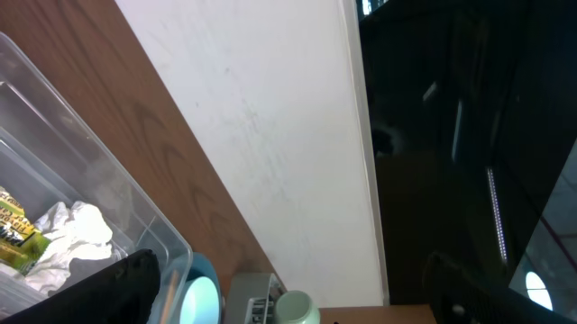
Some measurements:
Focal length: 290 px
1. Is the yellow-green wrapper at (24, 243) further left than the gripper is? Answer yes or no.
yes
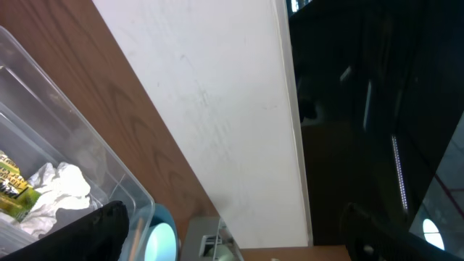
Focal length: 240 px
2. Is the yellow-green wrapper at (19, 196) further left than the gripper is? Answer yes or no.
yes
